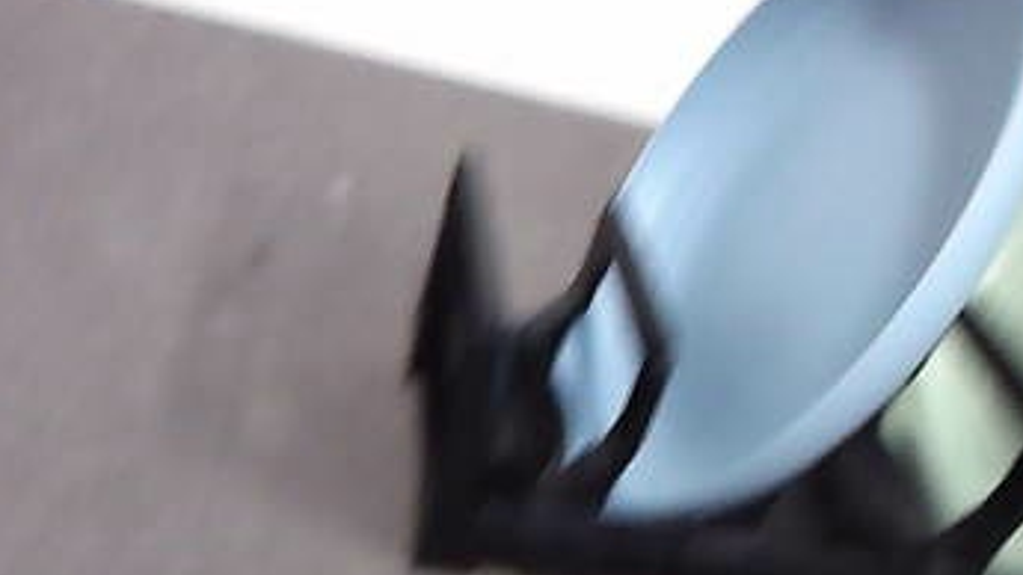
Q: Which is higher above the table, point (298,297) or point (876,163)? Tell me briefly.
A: It's point (876,163).
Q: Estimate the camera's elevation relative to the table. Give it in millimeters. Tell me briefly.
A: The camera is at 231 millimeters.
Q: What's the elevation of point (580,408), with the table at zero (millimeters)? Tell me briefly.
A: It's 17 millimeters up.
